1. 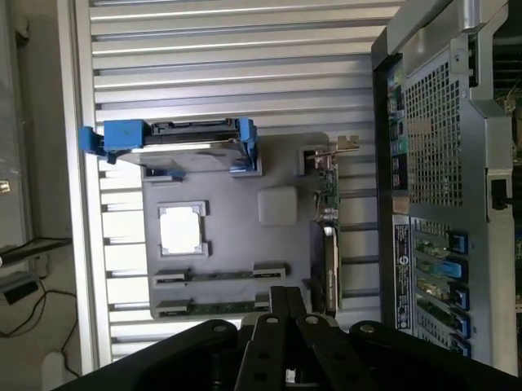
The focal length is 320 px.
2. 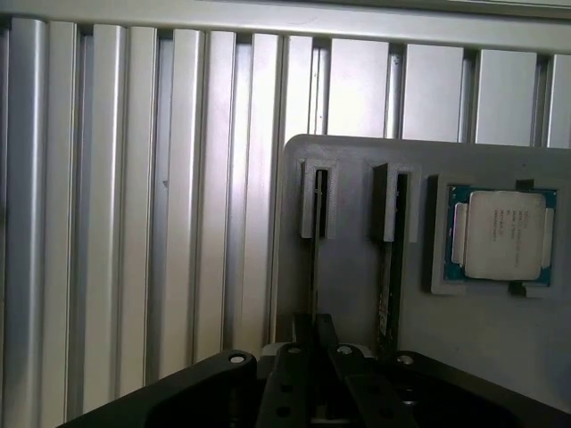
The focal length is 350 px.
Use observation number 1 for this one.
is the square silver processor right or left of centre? Left
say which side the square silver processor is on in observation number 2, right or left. Right
